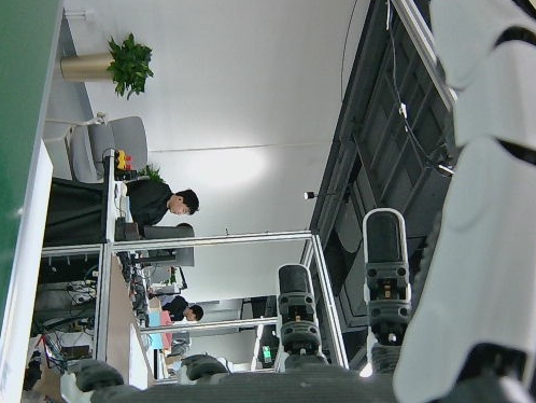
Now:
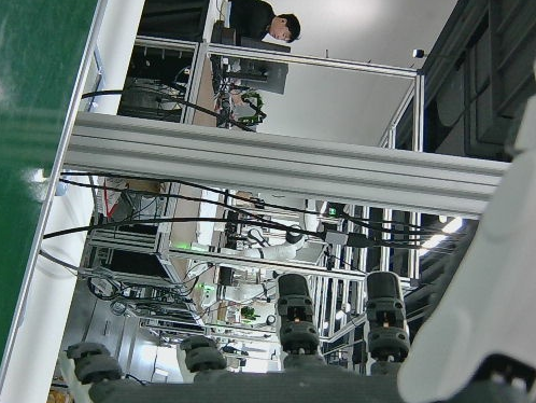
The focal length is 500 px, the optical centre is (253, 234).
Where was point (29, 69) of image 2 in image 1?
out of view
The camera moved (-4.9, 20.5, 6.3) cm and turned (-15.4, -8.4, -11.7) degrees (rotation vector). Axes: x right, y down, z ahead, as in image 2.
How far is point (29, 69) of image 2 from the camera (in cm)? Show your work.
Same point in image 1: out of view, so can't triangulate
Depth ~ 32.8 cm
